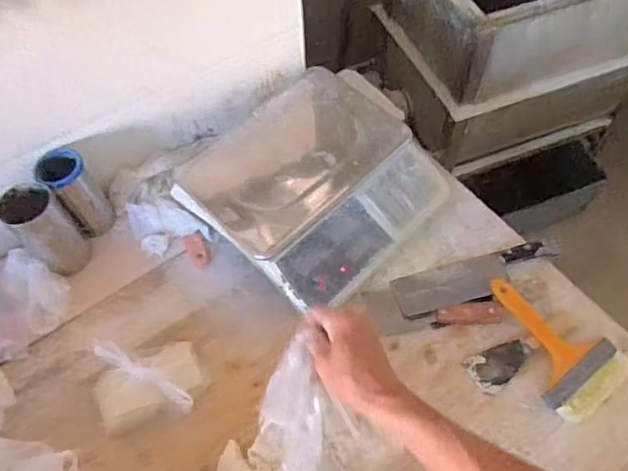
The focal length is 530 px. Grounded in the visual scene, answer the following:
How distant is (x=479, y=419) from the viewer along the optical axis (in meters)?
0.700

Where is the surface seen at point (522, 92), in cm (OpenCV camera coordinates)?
(46.8, -32.1, 118.8)

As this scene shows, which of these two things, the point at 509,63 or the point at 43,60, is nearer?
the point at 43,60

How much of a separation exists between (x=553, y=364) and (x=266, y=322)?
1.304 ft

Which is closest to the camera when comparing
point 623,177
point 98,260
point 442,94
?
point 98,260

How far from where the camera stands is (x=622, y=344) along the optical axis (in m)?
0.737

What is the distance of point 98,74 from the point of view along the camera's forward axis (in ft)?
2.614

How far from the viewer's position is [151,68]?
2.753 ft

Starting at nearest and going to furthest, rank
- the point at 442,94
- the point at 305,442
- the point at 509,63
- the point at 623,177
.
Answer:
1. the point at 305,442
2. the point at 509,63
3. the point at 442,94
4. the point at 623,177

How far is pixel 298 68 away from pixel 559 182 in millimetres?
1031

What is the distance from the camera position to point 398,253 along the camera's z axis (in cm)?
82.5

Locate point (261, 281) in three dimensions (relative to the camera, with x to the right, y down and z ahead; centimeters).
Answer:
(-7.9, 6.9, 79.3)

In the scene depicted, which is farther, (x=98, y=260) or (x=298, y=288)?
(x=98, y=260)

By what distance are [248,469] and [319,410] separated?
0.452 ft

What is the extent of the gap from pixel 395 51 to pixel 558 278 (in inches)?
32.85

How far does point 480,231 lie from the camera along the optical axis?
2.820ft

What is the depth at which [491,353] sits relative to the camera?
73.3 centimetres

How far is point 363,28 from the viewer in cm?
144.3

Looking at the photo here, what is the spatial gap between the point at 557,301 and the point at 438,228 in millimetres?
206

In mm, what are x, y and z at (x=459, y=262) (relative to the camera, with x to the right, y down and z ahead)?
(227, 43, 827)

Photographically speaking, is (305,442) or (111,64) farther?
(111,64)

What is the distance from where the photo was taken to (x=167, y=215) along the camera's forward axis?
86.6 centimetres

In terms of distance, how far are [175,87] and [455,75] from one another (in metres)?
0.644
